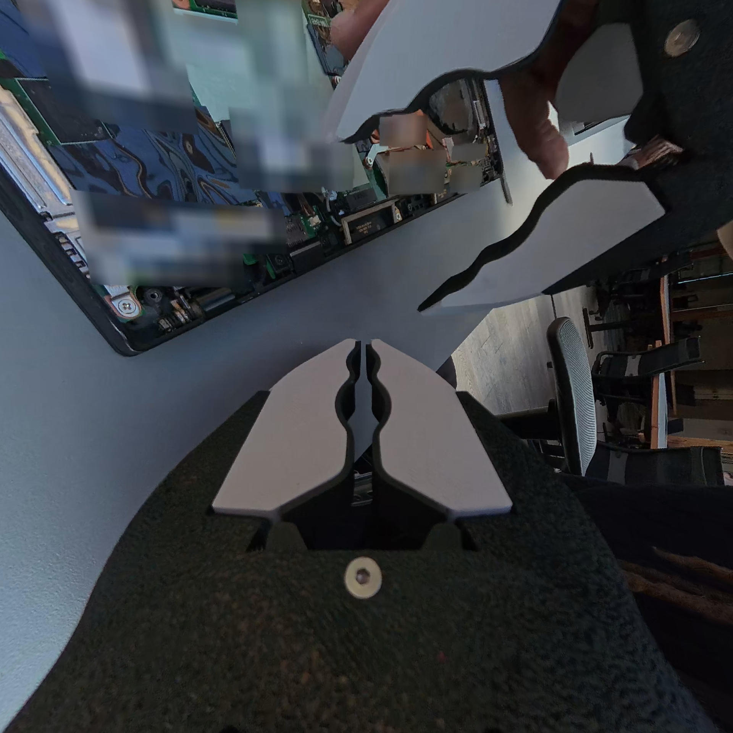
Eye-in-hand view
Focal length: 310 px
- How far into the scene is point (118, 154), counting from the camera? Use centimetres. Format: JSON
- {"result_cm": 8.8}
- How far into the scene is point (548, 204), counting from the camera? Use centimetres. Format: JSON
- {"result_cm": 10.4}
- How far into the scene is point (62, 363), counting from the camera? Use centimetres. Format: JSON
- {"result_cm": 8.7}
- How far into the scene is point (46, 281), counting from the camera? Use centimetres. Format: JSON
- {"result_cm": 8.5}
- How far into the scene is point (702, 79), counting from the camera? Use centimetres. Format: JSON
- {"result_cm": 7.4}
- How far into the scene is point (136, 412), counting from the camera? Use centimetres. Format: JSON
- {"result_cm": 9.8}
